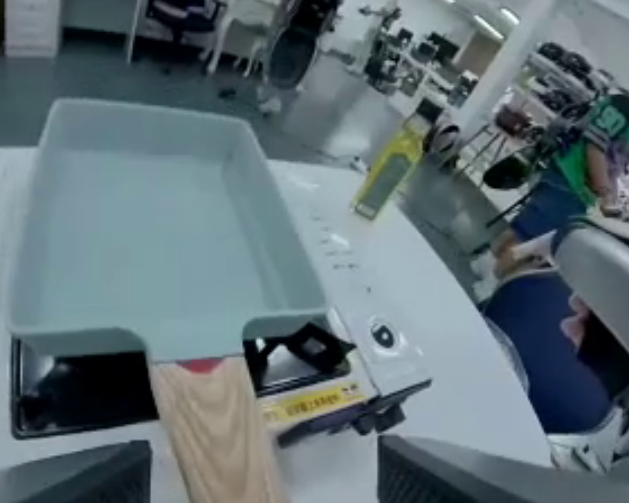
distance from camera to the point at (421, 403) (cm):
35
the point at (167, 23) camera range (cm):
233
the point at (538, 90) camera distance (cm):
309
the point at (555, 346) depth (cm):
78
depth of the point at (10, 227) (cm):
25
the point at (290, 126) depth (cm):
271
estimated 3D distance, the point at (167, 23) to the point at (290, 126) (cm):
134
